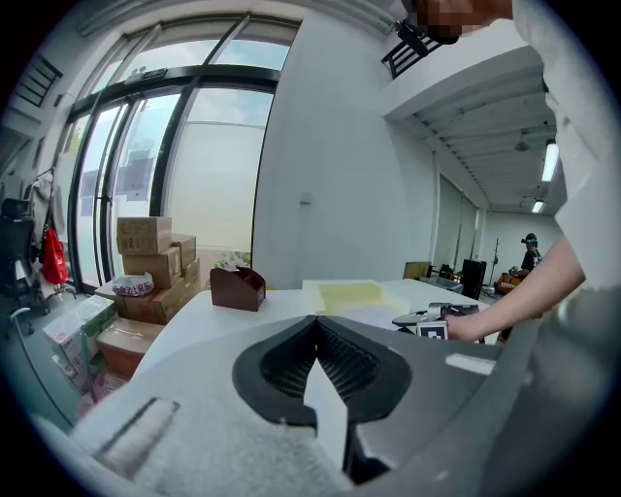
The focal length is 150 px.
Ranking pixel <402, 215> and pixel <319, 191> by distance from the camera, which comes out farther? pixel <402, 215>
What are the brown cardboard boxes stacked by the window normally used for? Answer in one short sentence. They are normally used for packing, storing or shipping things.
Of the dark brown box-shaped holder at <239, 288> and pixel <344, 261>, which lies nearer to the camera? dark brown box-shaped holder at <239, 288>
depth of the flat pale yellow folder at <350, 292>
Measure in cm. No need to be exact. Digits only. 54
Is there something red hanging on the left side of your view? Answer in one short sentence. Yes, something bright red is hanging on the left side.
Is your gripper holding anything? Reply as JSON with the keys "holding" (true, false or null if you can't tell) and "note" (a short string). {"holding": null, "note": "A pale, narrow strip shows between the black ribbed jaws, but it's unclear whether it is a held object or the surface behind."}
